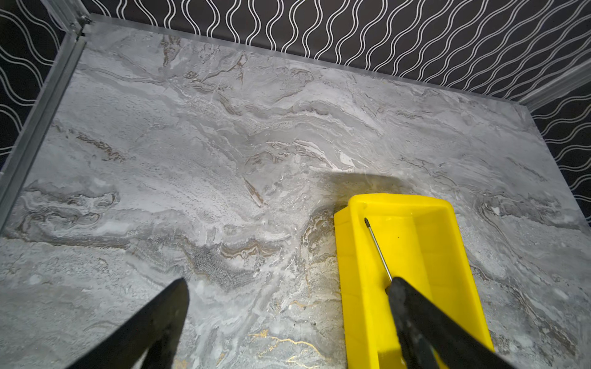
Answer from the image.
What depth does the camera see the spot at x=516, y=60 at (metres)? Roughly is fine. The camera is 0.53 m from the spot at x=516, y=60.
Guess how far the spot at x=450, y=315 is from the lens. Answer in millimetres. Maybe 307 mm.
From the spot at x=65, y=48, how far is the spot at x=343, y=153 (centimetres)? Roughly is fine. ~53 cm
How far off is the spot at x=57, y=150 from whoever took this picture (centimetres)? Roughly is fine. 28 cm from the camera.
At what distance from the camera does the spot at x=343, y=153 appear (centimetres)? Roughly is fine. 40 cm, roughly.
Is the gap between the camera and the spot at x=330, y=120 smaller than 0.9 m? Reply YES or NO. YES
